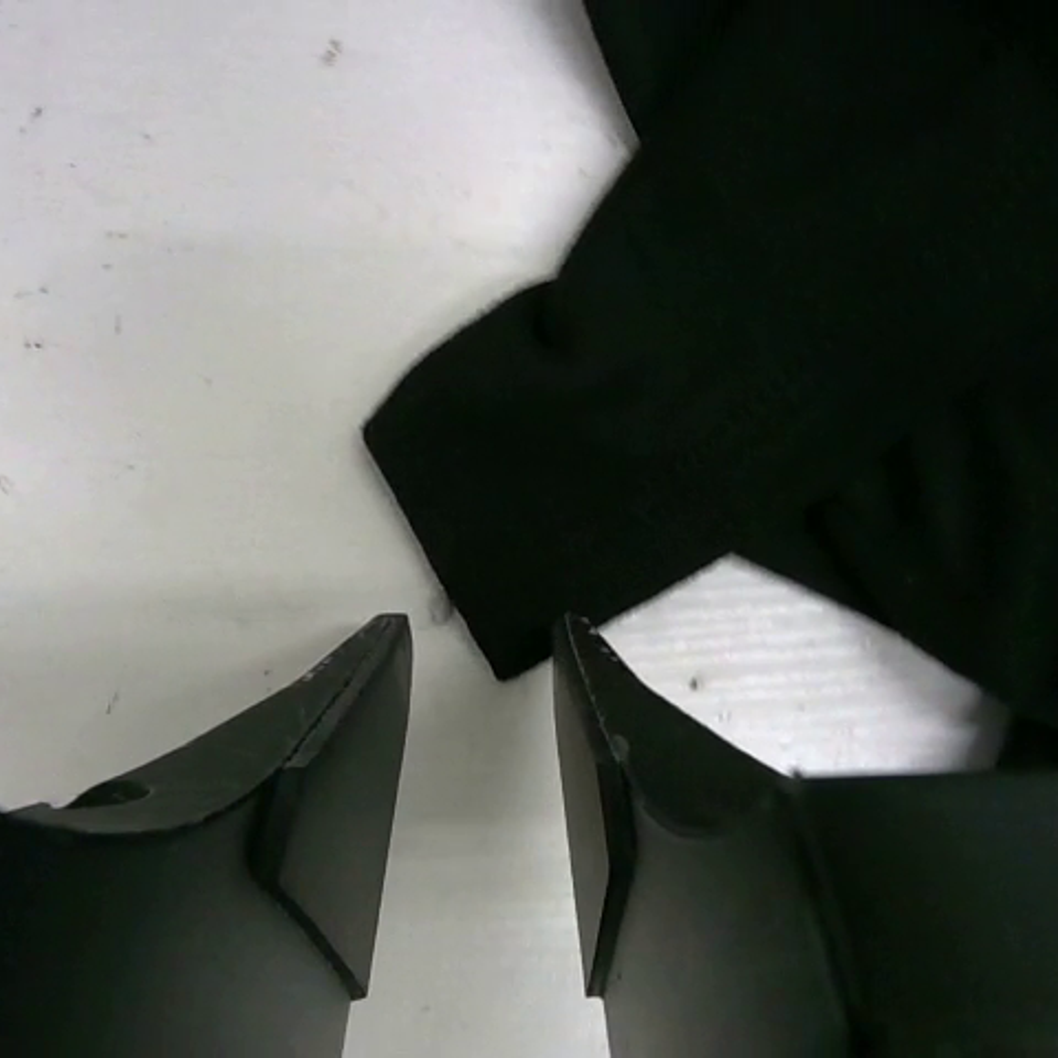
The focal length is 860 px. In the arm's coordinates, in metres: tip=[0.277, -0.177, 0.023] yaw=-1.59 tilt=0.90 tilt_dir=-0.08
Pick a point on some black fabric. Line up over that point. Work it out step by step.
Black fabric: pixel (876, 340)
Spot straight below the gripper: (474, 631)
Offset right in the picture: about 0.072 m
Offset up in the picture: about 0.052 m
Picture right, in the arm's axes = (cos(yaw), sin(yaw)) = (cos(-1.59), sin(-1.59)) = (-0.019, -1.000)
Picture up, in the arm's axes = (-sin(yaw), cos(yaw)) = (1.000, -0.019)
Move = offset right * picture right + offset up * picture up = 0.072 * (-0.019, -1.000) + 0.052 * (1.000, -0.019) = (0.051, -0.073) m
Goal = tip + move = (0.277, -0.177) + (0.051, -0.073) = (0.328, -0.250) m
Length of the move = sqrt(0.051^2 + (-0.073)^2) = 0.089 m
Lined up to begin with (within 0.02 m)? 0.089 >= 0.02, so no
